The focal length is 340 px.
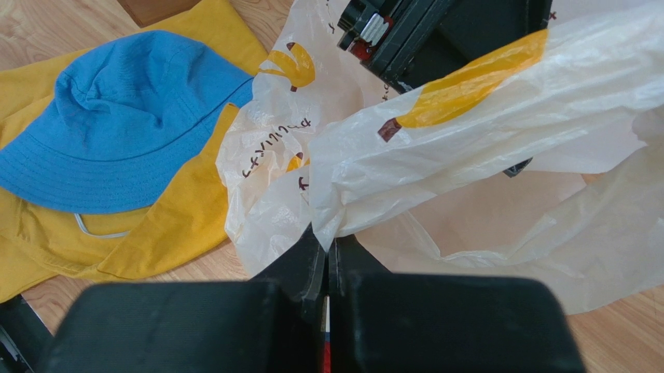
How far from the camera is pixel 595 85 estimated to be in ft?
0.262

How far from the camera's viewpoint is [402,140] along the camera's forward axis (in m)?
0.093

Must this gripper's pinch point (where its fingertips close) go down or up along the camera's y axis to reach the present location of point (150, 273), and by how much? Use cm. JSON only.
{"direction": "down", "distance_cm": 6.0}

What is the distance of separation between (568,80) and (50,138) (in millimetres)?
416

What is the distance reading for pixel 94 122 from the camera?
331 mm

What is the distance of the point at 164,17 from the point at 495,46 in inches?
15.42

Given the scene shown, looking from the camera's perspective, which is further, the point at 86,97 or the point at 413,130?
the point at 86,97

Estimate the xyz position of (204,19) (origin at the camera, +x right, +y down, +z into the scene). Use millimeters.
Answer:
(-139, -186, 372)

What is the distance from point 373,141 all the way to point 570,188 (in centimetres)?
28.5

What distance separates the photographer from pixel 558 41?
0.081m

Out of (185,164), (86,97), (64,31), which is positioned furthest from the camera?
(64,31)

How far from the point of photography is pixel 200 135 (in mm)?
314

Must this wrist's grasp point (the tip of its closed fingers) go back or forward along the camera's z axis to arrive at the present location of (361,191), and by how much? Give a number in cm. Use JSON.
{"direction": "back", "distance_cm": 4.8}

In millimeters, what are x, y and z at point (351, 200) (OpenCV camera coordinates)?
(7, 5, 103)

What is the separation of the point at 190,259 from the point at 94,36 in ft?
1.010

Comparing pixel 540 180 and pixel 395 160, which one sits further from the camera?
pixel 540 180

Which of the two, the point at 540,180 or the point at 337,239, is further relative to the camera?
the point at 540,180

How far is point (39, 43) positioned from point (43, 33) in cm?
1.5

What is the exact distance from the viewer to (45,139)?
0.329 metres

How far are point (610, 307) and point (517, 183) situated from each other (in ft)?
0.392

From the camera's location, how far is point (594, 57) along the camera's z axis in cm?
7.9

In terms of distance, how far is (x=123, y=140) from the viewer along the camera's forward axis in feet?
1.051

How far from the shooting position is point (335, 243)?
0.108m

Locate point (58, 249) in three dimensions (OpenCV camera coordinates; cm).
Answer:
(-24.6, 5.9, 30.3)

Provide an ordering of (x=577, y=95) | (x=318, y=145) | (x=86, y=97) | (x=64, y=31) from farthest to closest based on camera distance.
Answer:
(x=64, y=31), (x=86, y=97), (x=318, y=145), (x=577, y=95)

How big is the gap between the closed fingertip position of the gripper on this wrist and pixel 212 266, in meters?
0.191

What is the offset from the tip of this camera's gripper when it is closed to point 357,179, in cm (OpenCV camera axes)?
(0.9, -1.9, -5.0)
